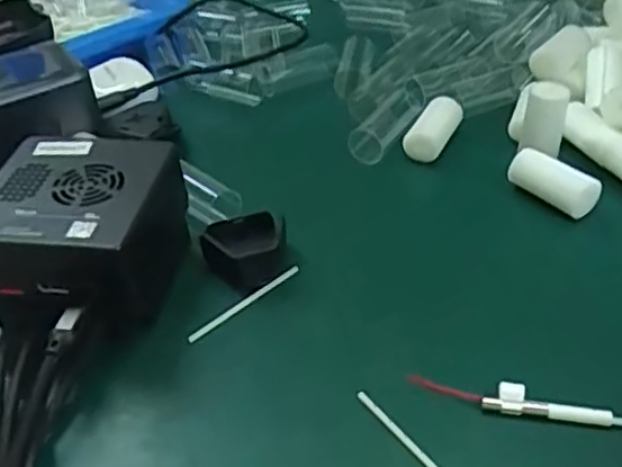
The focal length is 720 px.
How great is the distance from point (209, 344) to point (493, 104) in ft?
0.76

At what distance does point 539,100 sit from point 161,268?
0.20m

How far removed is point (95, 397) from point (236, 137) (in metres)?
0.23

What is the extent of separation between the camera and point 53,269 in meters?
0.28

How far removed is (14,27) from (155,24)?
0.09m

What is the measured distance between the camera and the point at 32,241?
0.28 metres

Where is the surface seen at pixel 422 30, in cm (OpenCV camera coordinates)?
(7.6, -13.8, 49.2)

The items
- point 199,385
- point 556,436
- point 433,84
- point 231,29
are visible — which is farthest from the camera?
point 231,29

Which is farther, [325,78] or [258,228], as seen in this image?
[325,78]

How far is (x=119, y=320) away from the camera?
0.965 feet

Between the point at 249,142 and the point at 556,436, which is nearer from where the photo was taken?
the point at 556,436

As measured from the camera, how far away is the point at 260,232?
1.086 ft

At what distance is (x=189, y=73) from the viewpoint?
0.43 m

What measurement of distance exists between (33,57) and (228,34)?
6.56 inches

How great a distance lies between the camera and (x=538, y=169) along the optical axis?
350mm

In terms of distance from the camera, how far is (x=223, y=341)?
299 millimetres

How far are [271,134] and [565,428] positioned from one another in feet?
0.89

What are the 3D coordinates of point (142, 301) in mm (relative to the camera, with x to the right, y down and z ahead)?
(-70, 28, 295)

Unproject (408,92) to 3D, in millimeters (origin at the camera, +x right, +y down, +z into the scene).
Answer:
(58, -83, 427)

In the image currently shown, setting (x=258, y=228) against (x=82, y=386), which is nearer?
(x=82, y=386)

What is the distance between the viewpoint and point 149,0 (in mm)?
537

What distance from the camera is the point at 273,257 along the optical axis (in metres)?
0.32

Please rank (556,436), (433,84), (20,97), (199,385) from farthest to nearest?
(433,84)
(20,97)
(199,385)
(556,436)
